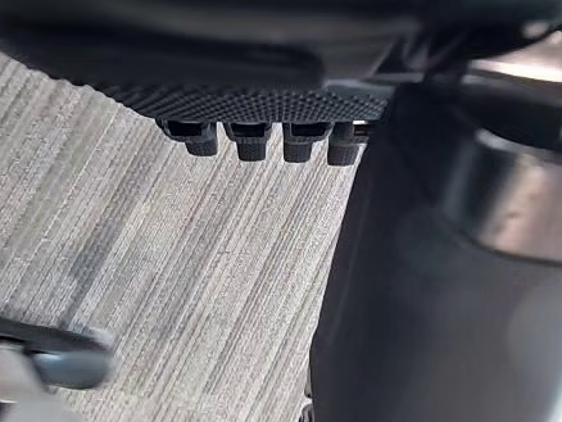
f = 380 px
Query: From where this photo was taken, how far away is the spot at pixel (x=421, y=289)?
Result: about 2.2in
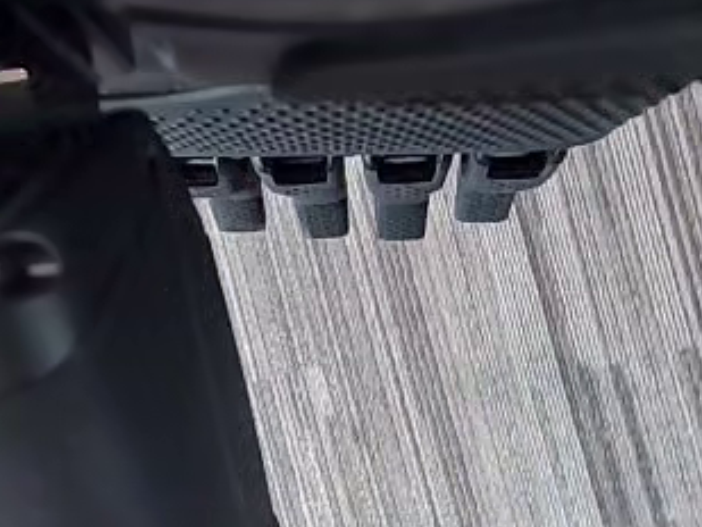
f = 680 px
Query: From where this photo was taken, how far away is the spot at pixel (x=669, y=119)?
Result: about 22.5in
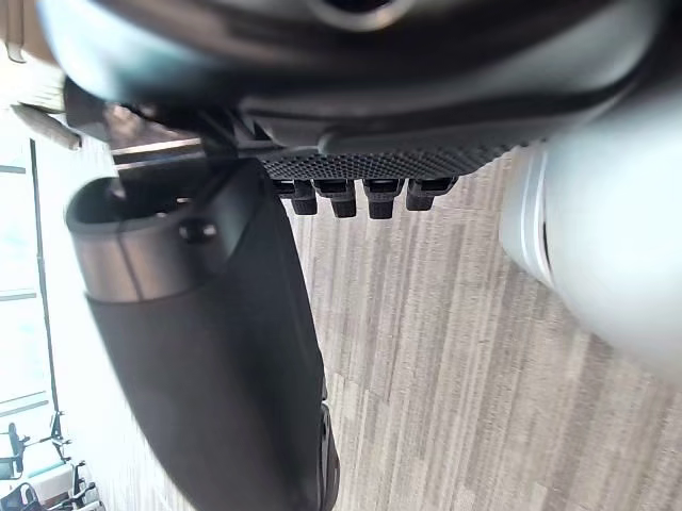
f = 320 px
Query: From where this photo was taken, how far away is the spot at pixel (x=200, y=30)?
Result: about 1.4in
